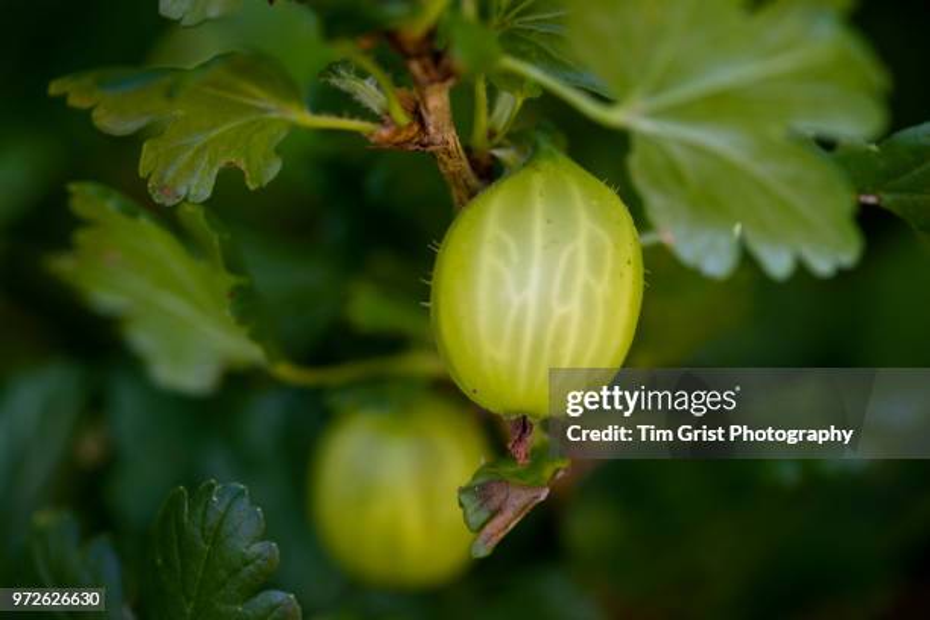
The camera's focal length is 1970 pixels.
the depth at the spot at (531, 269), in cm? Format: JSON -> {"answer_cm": 15.4}
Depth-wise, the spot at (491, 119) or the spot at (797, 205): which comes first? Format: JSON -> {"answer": "spot at (797, 205)"}
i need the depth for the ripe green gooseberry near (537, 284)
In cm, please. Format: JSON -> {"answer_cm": 15.4}
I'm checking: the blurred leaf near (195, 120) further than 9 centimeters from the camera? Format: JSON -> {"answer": true}
